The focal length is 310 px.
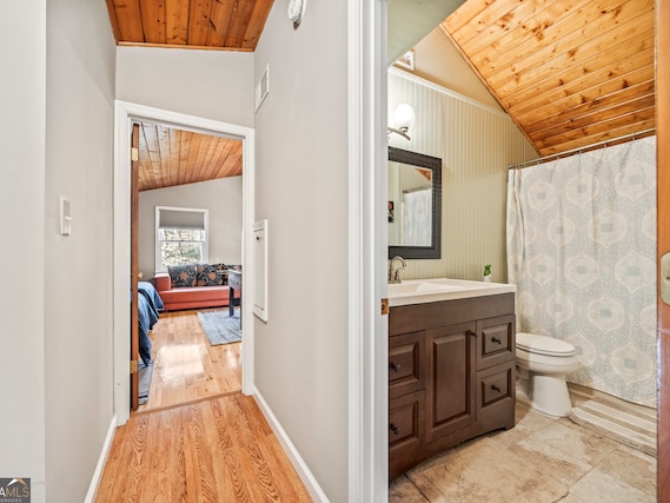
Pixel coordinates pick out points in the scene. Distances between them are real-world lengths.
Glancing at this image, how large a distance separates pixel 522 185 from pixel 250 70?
252 centimetres

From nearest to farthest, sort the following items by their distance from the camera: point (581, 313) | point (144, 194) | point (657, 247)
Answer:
point (657, 247), point (581, 313), point (144, 194)

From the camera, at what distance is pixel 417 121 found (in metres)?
2.44

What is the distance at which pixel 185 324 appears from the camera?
14.6ft

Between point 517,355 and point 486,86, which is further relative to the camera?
point 486,86

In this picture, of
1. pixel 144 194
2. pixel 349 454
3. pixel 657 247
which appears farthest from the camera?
pixel 144 194

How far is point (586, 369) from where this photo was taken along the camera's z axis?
2.40 metres

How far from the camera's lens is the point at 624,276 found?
225cm

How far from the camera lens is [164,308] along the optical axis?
16.4 feet

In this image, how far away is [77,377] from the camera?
113 centimetres

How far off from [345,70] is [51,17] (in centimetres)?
89

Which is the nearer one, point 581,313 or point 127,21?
point 127,21

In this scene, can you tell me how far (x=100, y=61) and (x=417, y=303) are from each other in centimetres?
194

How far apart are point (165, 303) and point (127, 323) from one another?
3626 millimetres

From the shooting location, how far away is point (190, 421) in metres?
1.95

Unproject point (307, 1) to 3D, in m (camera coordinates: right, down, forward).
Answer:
(-0.13, -1.17, 1.45)

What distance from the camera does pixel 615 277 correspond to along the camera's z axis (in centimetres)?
230

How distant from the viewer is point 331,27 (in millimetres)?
1239

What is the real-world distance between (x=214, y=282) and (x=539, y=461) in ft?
18.4

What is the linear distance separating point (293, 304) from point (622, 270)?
2.40m

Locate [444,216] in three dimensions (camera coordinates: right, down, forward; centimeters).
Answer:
(89, -29, 252)

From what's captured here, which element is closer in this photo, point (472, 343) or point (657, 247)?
point (657, 247)

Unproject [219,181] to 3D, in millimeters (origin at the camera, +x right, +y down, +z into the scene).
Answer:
(-2623, -1573, 6958)
